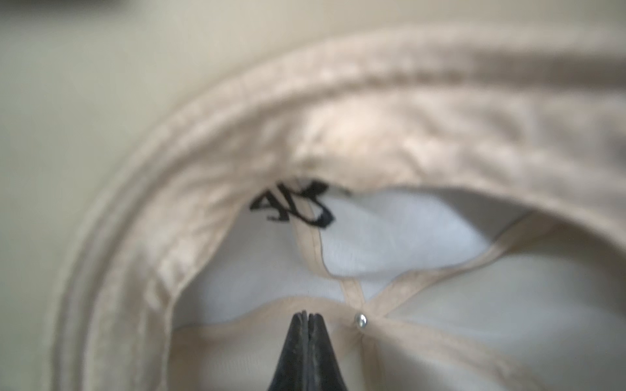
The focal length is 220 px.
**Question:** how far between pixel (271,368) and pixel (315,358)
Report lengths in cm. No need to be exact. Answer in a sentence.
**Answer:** They're about 6 cm apart.

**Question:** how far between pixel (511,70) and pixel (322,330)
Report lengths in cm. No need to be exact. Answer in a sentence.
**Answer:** They're about 9 cm apart.

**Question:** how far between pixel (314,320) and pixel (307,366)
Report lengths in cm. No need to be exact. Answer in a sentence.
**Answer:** They're about 2 cm apart.

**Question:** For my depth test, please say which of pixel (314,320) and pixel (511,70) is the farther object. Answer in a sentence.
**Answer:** Pixel (314,320) is more distant.

